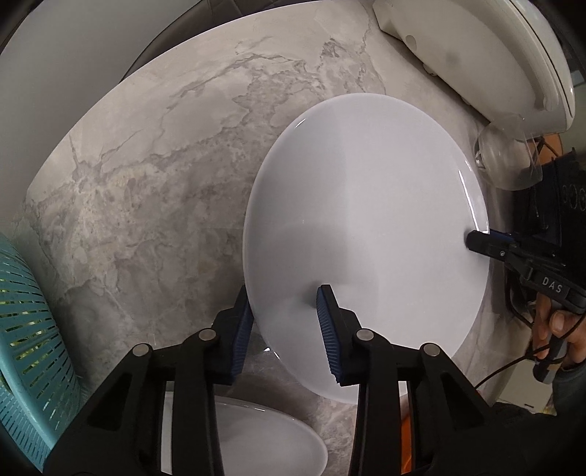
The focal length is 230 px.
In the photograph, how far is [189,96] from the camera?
0.139 m

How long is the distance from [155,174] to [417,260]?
0.671ft

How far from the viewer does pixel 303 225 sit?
0.128 meters

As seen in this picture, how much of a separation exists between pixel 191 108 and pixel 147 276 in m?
0.125

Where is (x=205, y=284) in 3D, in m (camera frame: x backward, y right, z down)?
(-0.139, -0.053, 0.031)

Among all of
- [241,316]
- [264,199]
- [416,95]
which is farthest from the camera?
[416,95]

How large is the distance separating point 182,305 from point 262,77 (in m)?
0.183

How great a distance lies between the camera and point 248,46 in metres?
0.148

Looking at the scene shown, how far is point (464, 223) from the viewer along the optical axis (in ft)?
0.545

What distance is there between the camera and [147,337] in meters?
0.127

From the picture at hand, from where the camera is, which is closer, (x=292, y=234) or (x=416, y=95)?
(x=292, y=234)

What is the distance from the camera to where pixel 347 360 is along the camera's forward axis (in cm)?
6.7

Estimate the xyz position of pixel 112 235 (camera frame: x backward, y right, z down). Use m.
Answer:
(-0.125, -0.122, -0.001)

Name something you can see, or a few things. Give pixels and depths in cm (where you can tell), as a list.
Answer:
- grey veined marble table (154, 176): 13.3 cm
- smaller white dish (263, 443)
- large white plate (366, 233): 14.5 cm
- rounded white appliance (475, 51)
- perforated teal plastic colander (25, 329)

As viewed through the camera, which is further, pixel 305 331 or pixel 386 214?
pixel 386 214

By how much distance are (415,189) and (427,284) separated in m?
0.078

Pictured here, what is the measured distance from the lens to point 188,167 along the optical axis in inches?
5.46

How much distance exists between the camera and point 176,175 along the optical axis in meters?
0.137
